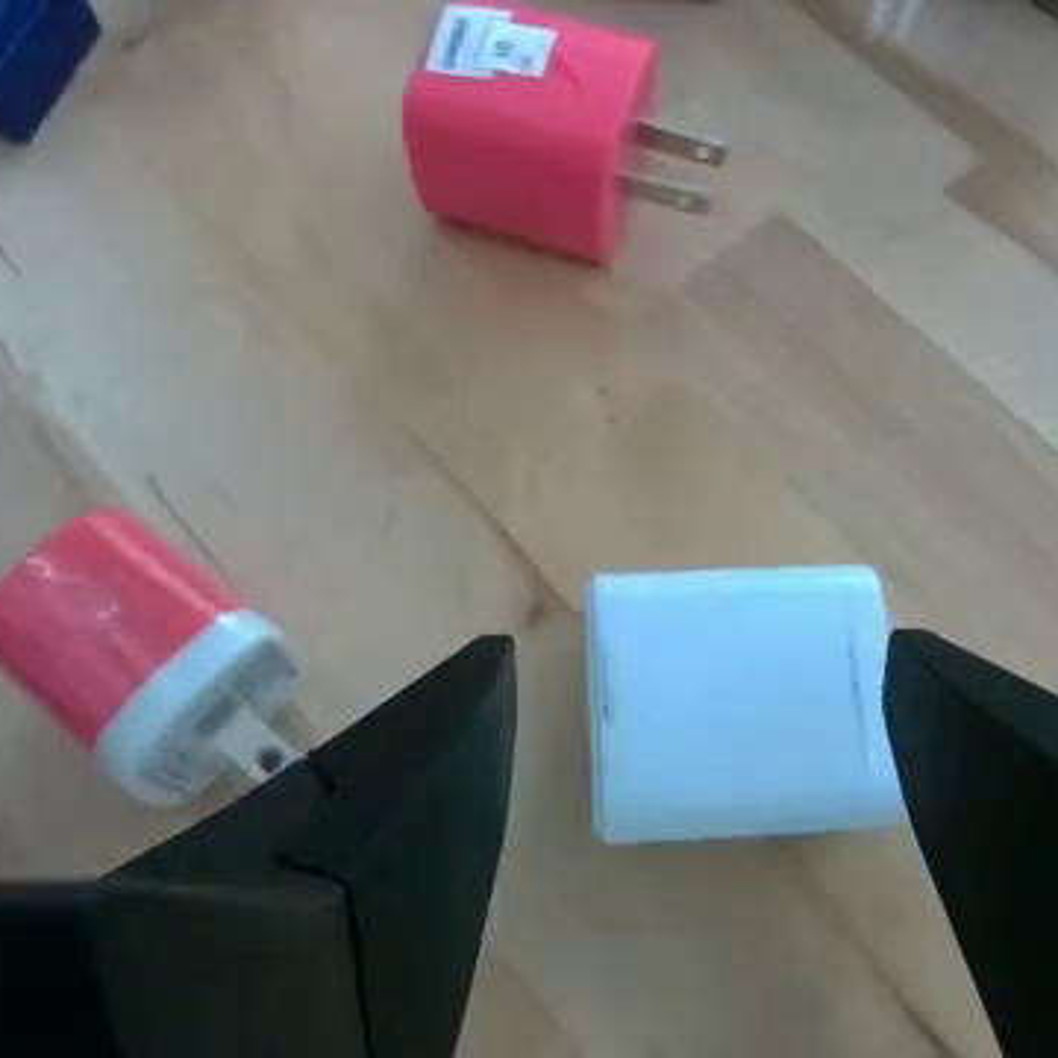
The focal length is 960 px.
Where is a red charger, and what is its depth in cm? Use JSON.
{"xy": [530, 101], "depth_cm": 16.3}
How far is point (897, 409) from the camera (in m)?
0.183
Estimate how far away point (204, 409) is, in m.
0.176
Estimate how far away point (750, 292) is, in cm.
19.0
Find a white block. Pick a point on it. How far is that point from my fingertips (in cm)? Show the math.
Where the fingertips would meet: at (728, 692), depth ~ 10.9 cm
White block: at (733, 650), depth ~ 14.1 cm
Forward = object depth - fingertip depth = 14.1 - 10.9 = 3.2 cm
Right of the fingertips ~ 0.4 cm
Down from the fingertips ~ -0.1 cm
Distance = sqrt(forward**2 + right**2 + down**2) = sqrt(3.2**2 + 0.4**2 + (-0.1)**2) = 3.2 cm
